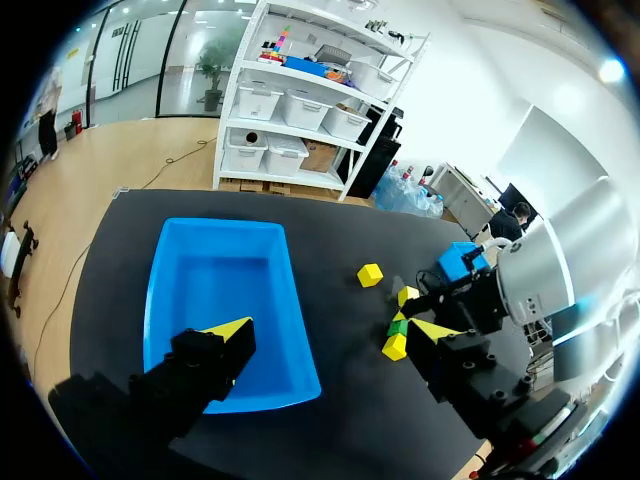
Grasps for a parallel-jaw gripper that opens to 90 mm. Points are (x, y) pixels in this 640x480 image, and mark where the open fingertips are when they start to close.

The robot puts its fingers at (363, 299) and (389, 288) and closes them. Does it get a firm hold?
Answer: No

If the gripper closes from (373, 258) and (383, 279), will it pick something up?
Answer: No

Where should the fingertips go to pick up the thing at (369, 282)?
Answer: [[357, 266], [367, 290]]

